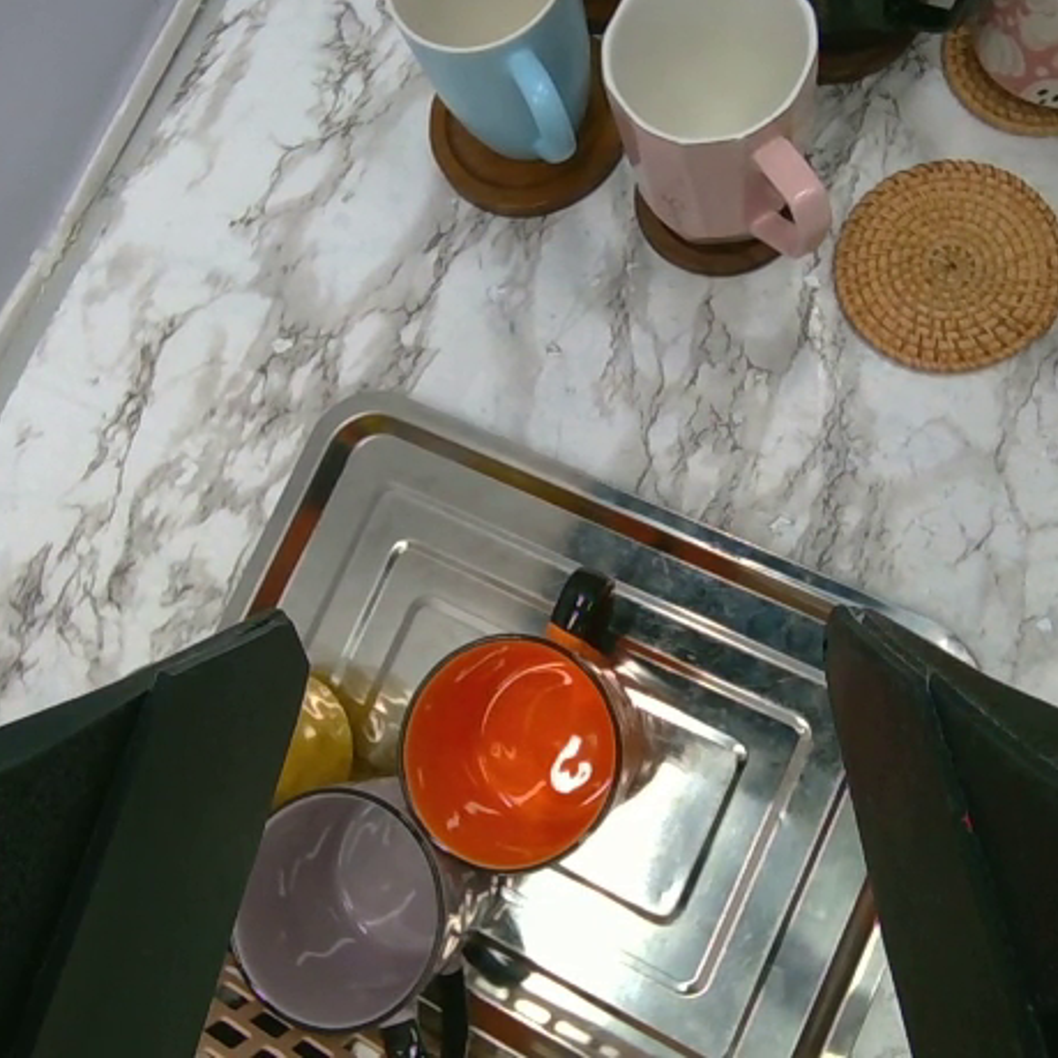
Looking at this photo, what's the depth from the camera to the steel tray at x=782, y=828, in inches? 15.8 inches
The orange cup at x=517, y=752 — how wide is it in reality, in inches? 3.6 inches
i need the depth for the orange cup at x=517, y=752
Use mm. 396 millimetres
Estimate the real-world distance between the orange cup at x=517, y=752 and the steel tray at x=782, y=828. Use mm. 123 millimetres
